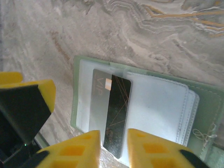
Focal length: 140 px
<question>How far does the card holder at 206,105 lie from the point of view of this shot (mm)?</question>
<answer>96</answer>
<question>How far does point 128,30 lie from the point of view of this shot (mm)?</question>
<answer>131</answer>
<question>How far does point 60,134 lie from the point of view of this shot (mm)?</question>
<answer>245</answer>
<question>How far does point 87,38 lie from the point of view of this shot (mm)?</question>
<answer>169</answer>
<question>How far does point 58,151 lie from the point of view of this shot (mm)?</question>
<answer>64</answer>
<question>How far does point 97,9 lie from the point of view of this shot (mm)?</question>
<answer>154</answer>
